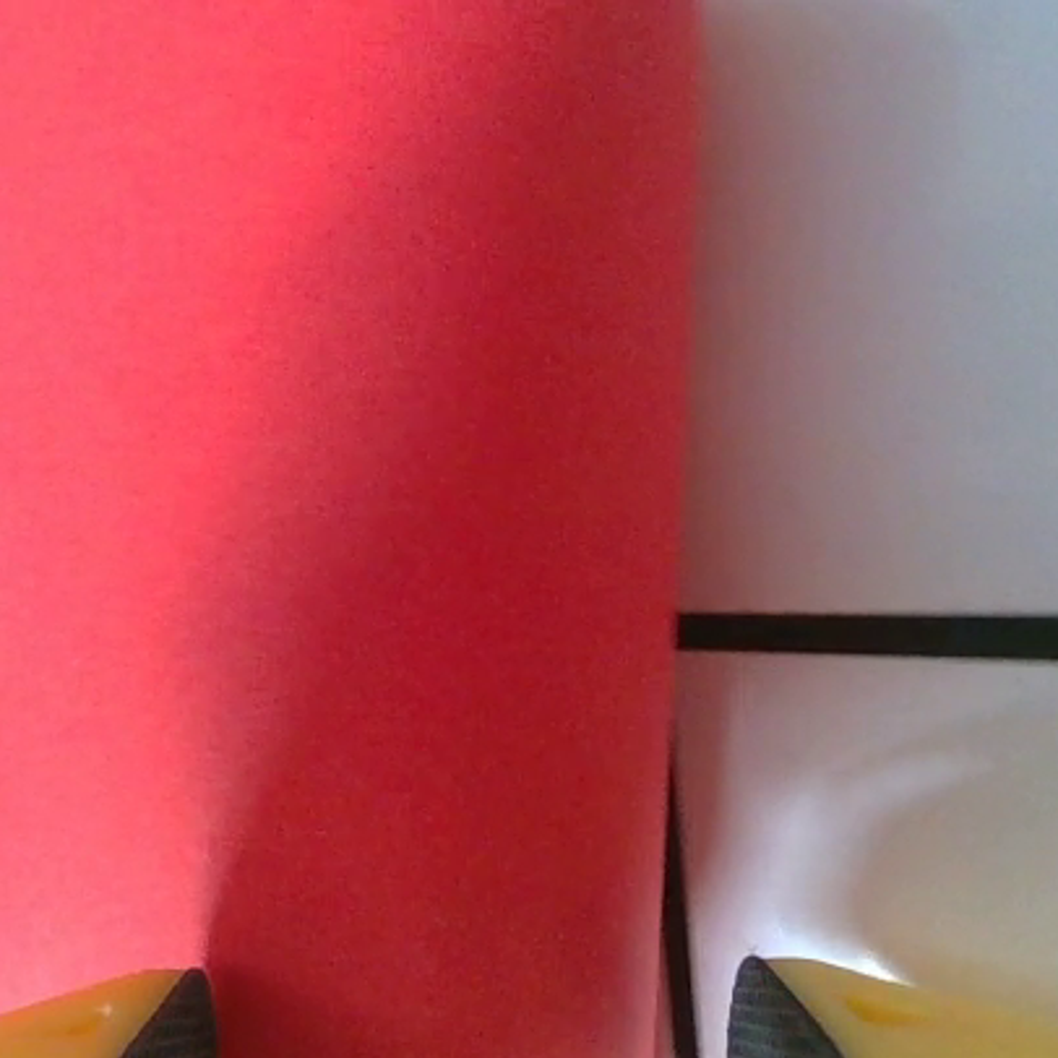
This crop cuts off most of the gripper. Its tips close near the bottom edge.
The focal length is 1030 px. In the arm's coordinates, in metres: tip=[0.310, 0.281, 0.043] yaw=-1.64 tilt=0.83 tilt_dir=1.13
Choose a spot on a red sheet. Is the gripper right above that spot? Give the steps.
Red sheet: pixel (170, 389)
Spot straight below the gripper: (541, 978)
Error right in the picture ≈ -0.027 m
Error up in the picture ≈ 0.056 m
Picture right, in the arm's axes = (cos(yaw), sin(yaw)) = (cos(-1.64), sin(-1.64)) = (-0.069, -0.998)
Picture up, in the arm's axes = (-sin(yaw), cos(yaw)) = (0.998, -0.069)
Move = error right × picture right + error up × picture up = -0.027 × (-0.069, -0.998) + 0.056 × (0.998, -0.069) = (0.058, 0.023) m
New position = tip + move = (0.310, 0.281) + (0.058, 0.023) = (0.368, 0.304) m
Length of the move = √(0.058² + 0.023²) = 0.062 m
Lined up (within 0.02 m)? 0.062 ≥ 0.02, so no
